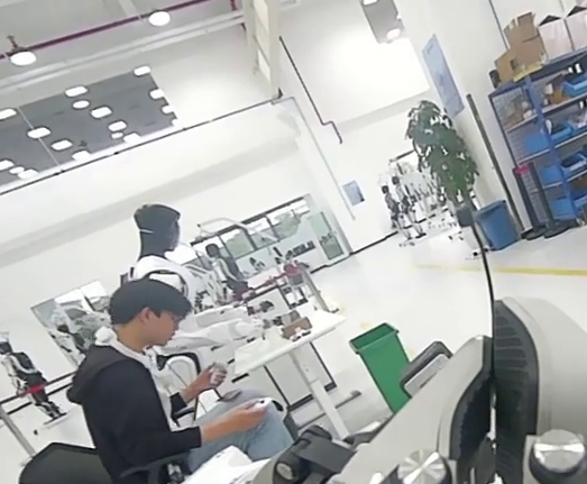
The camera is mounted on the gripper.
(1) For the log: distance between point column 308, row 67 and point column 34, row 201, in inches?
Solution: 140.6in.
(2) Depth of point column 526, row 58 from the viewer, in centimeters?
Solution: 463.9cm.
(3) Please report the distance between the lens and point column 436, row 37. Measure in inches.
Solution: 200.1in.
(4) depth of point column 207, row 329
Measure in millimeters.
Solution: 2702mm.
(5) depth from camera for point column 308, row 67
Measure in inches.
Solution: 293.4in.
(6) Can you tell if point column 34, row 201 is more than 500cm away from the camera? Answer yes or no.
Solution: Yes.
